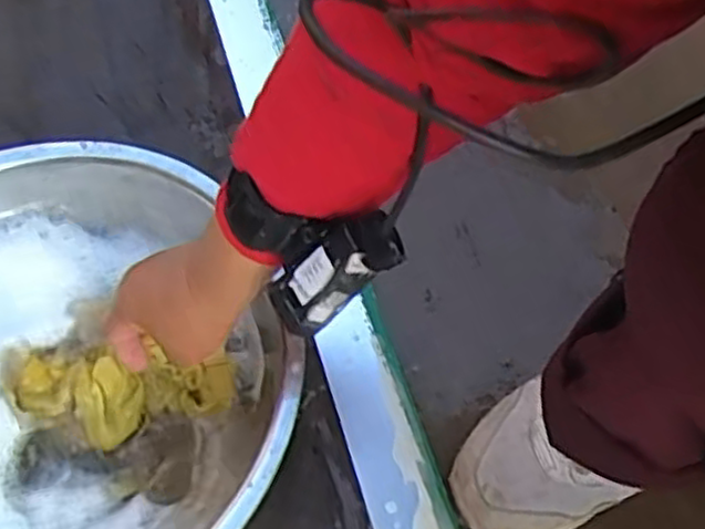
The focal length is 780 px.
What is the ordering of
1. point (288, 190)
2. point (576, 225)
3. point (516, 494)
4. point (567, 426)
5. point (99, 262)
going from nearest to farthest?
point (288, 190), point (567, 426), point (516, 494), point (99, 262), point (576, 225)

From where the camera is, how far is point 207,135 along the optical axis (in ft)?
2.28

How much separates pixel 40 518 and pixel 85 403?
0.252 ft

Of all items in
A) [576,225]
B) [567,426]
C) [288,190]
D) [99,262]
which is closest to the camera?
[288,190]

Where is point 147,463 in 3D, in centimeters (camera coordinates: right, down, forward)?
(-14.2, 13.6, 55.8)

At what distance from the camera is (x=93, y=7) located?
29.47 inches

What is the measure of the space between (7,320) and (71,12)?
32.1 cm

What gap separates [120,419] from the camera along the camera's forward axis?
1.836 feet

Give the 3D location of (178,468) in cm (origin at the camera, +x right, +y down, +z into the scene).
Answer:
(-12.0, 13.9, 55.7)

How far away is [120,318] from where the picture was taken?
0.50 m

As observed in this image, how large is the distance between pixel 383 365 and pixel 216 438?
131mm

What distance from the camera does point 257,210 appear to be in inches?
16.24

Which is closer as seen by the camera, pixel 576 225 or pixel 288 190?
pixel 288 190

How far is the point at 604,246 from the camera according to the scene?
69.7 centimetres

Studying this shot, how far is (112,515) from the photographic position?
21.25 inches

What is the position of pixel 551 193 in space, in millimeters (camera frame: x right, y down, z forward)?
(176, -65, 684)

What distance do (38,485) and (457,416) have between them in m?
0.30

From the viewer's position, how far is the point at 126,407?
1.839 feet

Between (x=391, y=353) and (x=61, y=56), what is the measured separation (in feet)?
1.33

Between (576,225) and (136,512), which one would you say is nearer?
(136,512)

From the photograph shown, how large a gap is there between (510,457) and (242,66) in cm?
41.9

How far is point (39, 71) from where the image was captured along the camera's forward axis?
2.300 ft

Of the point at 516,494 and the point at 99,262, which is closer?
the point at 516,494
